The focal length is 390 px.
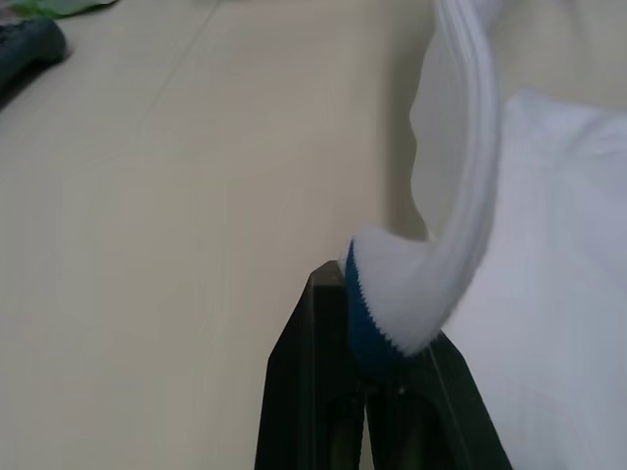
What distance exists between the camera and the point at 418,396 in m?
0.06

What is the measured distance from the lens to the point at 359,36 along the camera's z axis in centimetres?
30.4

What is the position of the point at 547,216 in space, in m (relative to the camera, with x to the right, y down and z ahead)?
(0.108, -0.007, 0.176)

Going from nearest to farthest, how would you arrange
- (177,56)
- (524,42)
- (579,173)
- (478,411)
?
(478,411), (579,173), (524,42), (177,56)

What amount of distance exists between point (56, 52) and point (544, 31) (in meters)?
0.46

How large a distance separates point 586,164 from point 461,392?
0.18 m

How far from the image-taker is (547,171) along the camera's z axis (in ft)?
0.62

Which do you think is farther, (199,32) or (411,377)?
(199,32)

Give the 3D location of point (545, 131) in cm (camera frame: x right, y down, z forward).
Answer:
(12.3, -5.4, 20.3)

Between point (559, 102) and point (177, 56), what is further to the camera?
point (177, 56)

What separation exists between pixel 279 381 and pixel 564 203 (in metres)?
0.17

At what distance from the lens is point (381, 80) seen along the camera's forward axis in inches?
10.40

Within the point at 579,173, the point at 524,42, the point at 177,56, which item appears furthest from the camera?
the point at 177,56

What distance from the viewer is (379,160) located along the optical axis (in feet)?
0.73

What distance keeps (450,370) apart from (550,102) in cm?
21.1

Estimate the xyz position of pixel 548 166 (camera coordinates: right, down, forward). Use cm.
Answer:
(11.7, -3.3, 19.0)

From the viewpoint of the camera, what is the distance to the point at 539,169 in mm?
190

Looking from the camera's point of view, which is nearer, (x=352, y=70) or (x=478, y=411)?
(x=478, y=411)

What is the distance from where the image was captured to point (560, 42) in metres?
0.24

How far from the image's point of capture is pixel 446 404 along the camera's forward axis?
2.27 inches

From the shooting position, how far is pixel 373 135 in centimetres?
23.6
